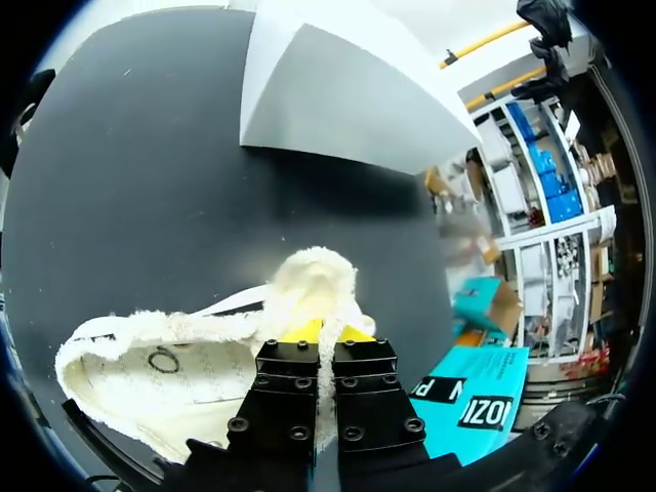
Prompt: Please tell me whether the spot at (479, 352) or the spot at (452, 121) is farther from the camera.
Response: the spot at (479, 352)

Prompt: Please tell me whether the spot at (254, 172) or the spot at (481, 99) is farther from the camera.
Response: the spot at (481, 99)

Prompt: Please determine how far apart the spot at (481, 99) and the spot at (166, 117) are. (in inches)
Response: ~73.4 inches

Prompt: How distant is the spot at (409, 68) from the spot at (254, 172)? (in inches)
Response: ~7.0 inches

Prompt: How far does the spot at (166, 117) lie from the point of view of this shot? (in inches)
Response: ~5.8 inches

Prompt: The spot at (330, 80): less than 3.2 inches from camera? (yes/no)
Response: no

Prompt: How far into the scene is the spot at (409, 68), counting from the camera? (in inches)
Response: ~5.3 inches

